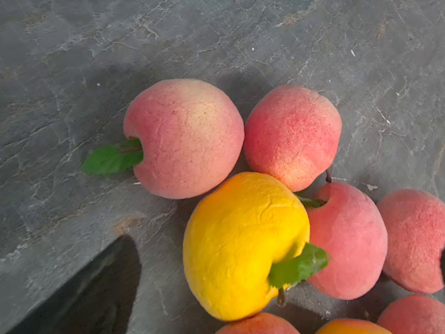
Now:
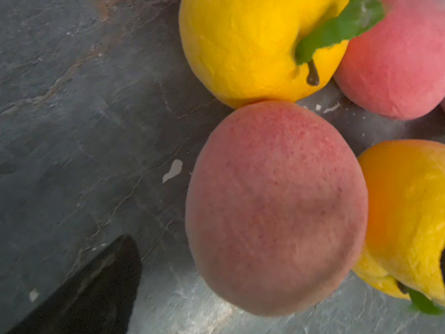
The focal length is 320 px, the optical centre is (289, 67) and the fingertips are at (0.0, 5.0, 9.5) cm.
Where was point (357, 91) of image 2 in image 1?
[313, 282]
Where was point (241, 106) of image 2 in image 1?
[229, 324]
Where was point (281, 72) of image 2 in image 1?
[259, 296]
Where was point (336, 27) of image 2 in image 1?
[296, 269]
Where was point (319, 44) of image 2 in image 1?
[286, 280]
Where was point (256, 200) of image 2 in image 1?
out of view
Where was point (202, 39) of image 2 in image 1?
[204, 280]
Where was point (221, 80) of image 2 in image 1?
[216, 309]
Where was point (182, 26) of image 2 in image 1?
[187, 262]
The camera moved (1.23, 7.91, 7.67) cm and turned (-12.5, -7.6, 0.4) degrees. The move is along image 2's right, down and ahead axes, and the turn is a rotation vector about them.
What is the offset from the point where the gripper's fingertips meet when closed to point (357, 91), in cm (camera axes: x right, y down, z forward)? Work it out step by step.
Same point in image 1: (313, 282)
Lens distortion: small, but non-square pixels can throw off triangulation
Depth by eye ~ 17.2 cm
Right of the camera = (x - centre x) * depth / focal length = (357 - 289) * 17.2 / 320 = 3.7 cm
Down from the camera = (y - centre y) * depth / focal length = (91 - 67) * 17.2 / 320 = 1.3 cm
Offset = (right, down, depth) - fingertips = (3.7, 1.3, 17.2) - (0.0, 5.0, 9.5) = (3.7, -3.7, 7.7) cm
Is that point where the fingertips would close? no
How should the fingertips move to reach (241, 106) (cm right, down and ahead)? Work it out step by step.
Same point in image 1: (229, 324)
Lens distortion: small, but non-square pixels can throw off triangulation
Depth by eye ~ 13.6 cm
Right of the camera = (x - centre x) * depth / focal length = (241 - 289) * 13.6 / 320 = -2.0 cm
Down from the camera = (y - centre y) * depth / focal length = (106 - 67) * 13.6 / 320 = 1.7 cm
Offset = (right, down, depth) - fingertips = (-2.0, 1.7, 13.6) - (0.0, 5.0, 9.5) = (-2.0, -3.3, 4.1) cm
Is that point where the fingertips would close? no
